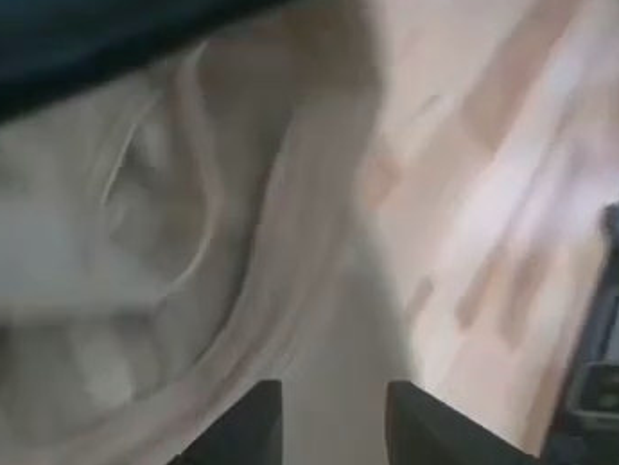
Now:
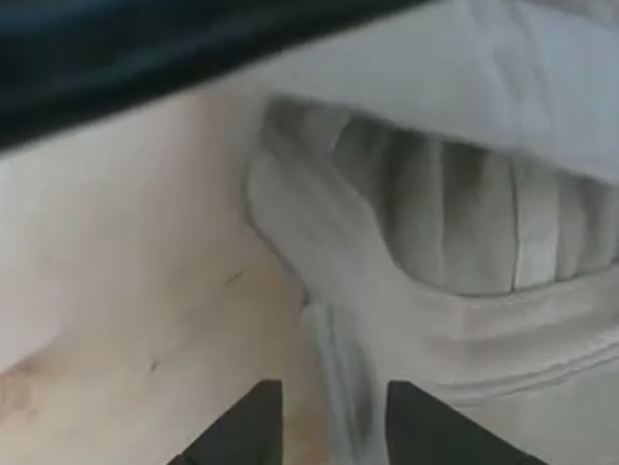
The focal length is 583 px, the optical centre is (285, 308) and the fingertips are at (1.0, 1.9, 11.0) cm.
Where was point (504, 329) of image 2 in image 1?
[102, 457]
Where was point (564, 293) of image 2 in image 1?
[153, 404]
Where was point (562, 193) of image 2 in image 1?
[119, 330]
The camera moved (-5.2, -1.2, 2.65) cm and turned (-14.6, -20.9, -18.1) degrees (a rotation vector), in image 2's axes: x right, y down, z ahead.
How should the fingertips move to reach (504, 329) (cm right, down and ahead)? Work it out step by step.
Match in image 1: (102, 457)
Lens distortion: small
Without the rotation = (102, 457) rotated by (14.6, 20.9, 18.1) degrees = (308, 276)
Parallax in x = 308 - 504 = -196 px
Pixels from centre = 308 - 285 = 23 px
Depth = (focal length × move right - pixels from centre × move ahead) / parallax = (583 × (-5.2) - 23 × 2.65) / (-196) = (-3031.6 - 60.95) / (-196) = -3092.55 / (-196) = 15.8 cm
Right of the camera = (x - centre x) × depth / focal length = (504 - 285) × 15.8 / 583 = 5.9 cm
Down from the camera = (y - centre y) × depth / focal length = (329 - 308) × 15.8 / 583 = 0.6 cm
Offset = (right, down, depth) - fingertips = (5.9, 0.6, 15.8) - (1.0, 1.9, 11.0) = (4.9, -1.3, 4.8) cm
Between the fingers? no
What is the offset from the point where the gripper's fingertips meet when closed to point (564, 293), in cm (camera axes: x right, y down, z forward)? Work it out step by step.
Match in image 1: (153, 404)
Lens distortion: small
Without the rotation = (153, 404) rotated by (14.6, 20.9, 18.1) degrees = (367, 244)
Parallax in x = 367 - 564 = -197 px
Pixels from centre = 367 - 285 = 82 px
Depth = (focal length × move right - pixels from centre × move ahead) / parallax = (583 × (-5.2) - 82 × 2.65) / (-197) = (-3031.6 - 217.3) / (-197) = -3248.9 / (-197) = 16.5 cm
Right of the camera = (x - centre x) × depth / focal length = (564 - 285) × 16.5 / 583 = 7.9 cm
Down from the camera = (y - centre y) × depth / focal length = (293 - 308) × 16.5 / 583 = -0.4 cm
Offset = (right, down, depth) - fingertips = (7.9, -0.4, 16.5) - (1.0, 1.9, 11.0) = (6.9, -2.3, 5.5) cm
Between the fingers? no
